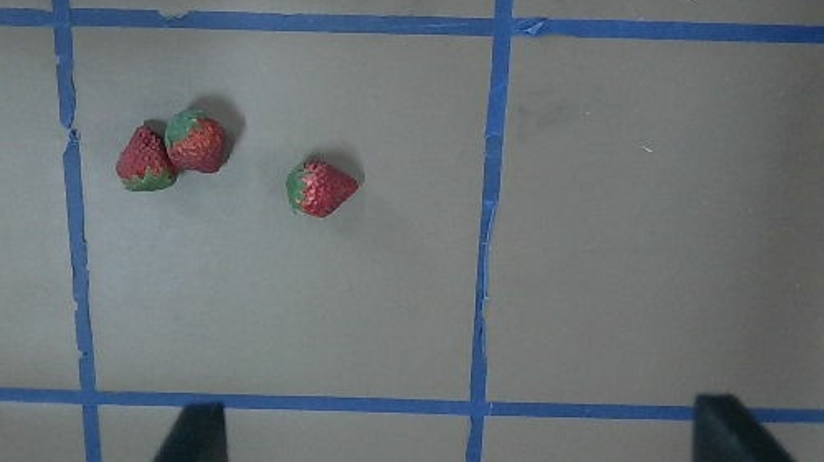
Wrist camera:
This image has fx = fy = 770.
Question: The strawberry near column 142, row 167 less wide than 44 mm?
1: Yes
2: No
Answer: 1: Yes

